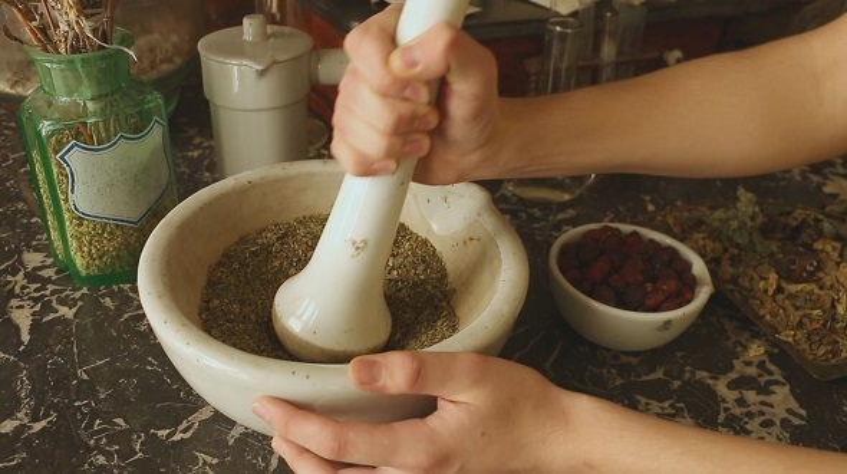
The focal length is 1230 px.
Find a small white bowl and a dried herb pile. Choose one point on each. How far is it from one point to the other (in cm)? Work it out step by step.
Small white bowl: at (622, 319), depth ≈ 83.1 cm
Dried herb pile: at (289, 254), depth ≈ 86.4 cm
Gap in the image plane ≈ 23.2 cm
Depth gap = 86.4 − 83.1 = 3.3 cm
Total distance = √(gap in the image plane² + depth gap²) = √(23.2² + 3.3²) = 23.4 cm
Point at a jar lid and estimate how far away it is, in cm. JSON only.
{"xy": [254, 43], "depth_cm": 93.1}
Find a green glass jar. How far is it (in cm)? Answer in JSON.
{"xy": [96, 161], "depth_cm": 84.4}
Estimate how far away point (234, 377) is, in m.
0.705
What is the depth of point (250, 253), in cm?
85.3
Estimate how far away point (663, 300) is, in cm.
84.2
